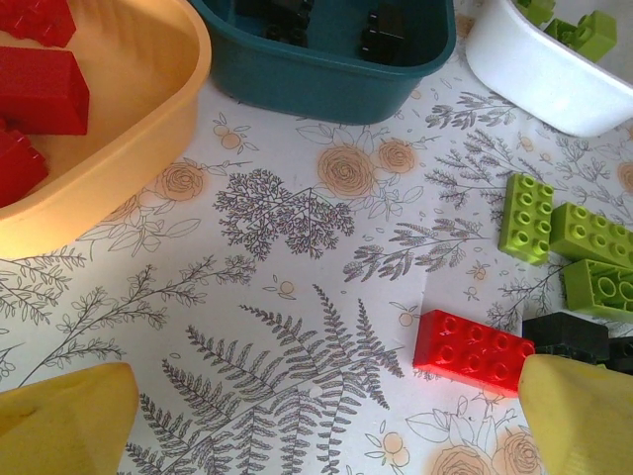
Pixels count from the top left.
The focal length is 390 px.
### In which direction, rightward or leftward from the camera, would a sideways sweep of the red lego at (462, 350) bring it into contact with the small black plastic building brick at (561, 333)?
rightward

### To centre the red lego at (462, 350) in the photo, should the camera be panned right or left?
right

